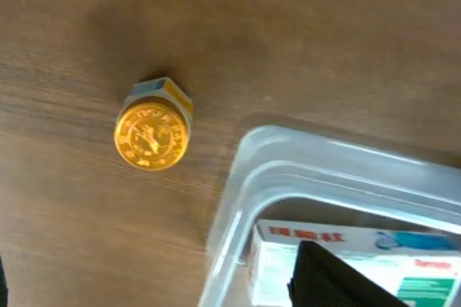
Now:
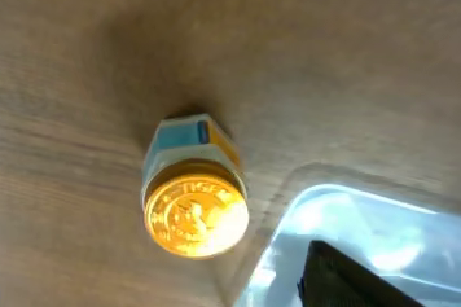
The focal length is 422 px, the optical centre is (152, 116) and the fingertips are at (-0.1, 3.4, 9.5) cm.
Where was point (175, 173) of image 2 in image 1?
[134, 104]
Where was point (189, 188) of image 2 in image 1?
[143, 114]
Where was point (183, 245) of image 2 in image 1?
[143, 160]
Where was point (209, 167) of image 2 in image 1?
[157, 100]
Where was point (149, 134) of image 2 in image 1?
[128, 96]
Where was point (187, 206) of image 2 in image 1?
[143, 128]
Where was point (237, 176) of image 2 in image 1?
[183, 112]
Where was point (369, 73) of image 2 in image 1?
[286, 39]
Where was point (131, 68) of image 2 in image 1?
[111, 46]
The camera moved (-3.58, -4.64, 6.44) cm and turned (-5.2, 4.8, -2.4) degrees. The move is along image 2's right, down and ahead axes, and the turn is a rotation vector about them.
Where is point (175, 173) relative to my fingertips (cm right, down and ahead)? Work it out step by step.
Same point in image 1: (134, 104)
Lens distortion: small
With the camera's turn undone = (134, 104) rotated by (5.2, -4.8, 2.4) degrees = (99, 64)
Shift in y = 64 - 173 = -109 px
Pixels from centre = 64 - 116 = -52 px
Depth = (focal length · move down - pixels from centre · move ahead) / shift = (422 · (-4.64) - (-52) · 6.44) / (-109) = (-1958.08 - (-334.88)) / (-109) = -1623.2 / (-109) = 14.9 cm
Right of the camera = (x - centre x) · depth / focal length = (175 - 152) · 14.9 / 422 = 0.8 cm
Down from the camera = (y - centre y) · depth / focal length = (173 - 116) · 14.9 / 422 = 2.0 cm
Offset = (right, down, depth) - fingertips = (0.8, 2.0, 14.9) - (-0.1, 3.4, 9.5) = (0.9, -1.4, 5.4) cm
Between the fingers? no
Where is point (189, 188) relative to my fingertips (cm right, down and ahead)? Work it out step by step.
Same point in image 1: (143, 114)
Lens distortion: small
With the camera's turn undone = (143, 114) rotated by (5.2, -4.8, 2.4) degrees = (108, 74)
Shift in y = 74 - 188 = -114 px
Pixels from centre = 74 - 116 = -42 px
Depth = (focal length · move down - pixels from centre · move ahead) / shift = (422 · (-4.64) - (-42) · 6.44) / (-114) = (-1958.08 - (-270.48)) / (-114) = -1687.6 / (-114) = 14.8 cm
Right of the camera = (x - centre x) · depth / focal length = (189 - 152) · 14.8 / 422 = 1.3 cm
Down from the camera = (y - centre y) · depth / focal length = (188 - 116) · 14.8 / 422 = 2.5 cm
Offset = (right, down, depth) - fingertips = (1.3, 2.5, 14.8) - (-0.1, 3.4, 9.5) = (1.4, -0.9, 5.3) cm
Between the fingers? no
